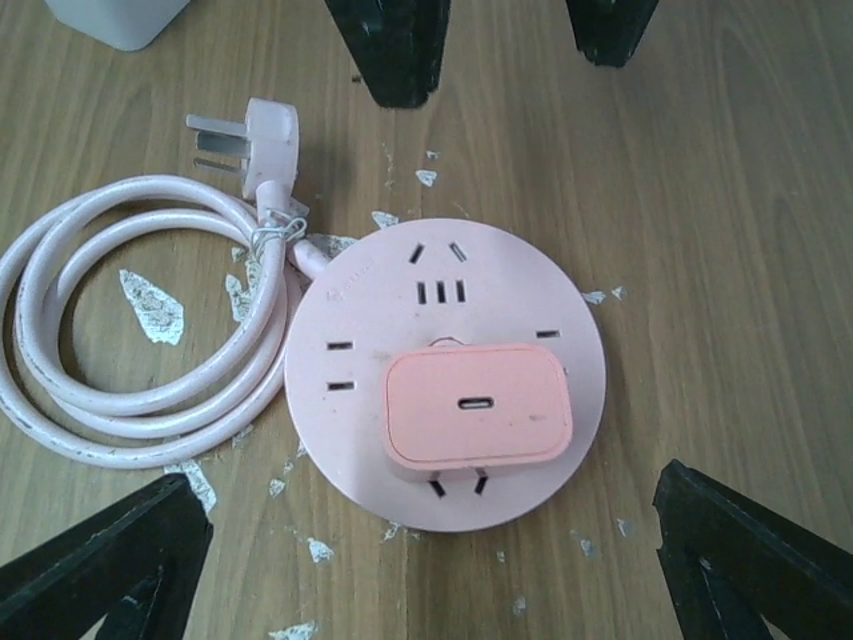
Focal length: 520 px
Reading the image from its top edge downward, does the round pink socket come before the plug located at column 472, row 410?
Yes.

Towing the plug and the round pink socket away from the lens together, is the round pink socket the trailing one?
No.

